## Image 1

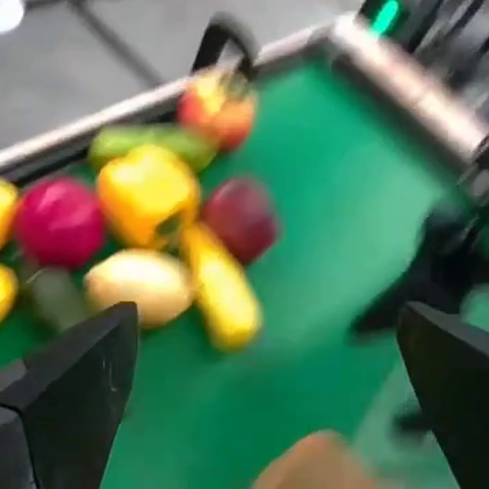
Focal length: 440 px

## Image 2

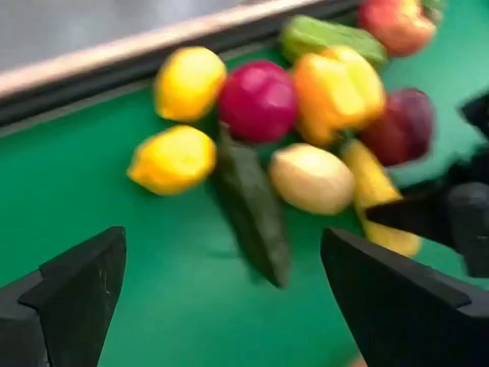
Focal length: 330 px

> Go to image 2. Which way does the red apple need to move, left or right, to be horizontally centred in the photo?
left
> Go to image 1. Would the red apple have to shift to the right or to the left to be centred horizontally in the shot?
right
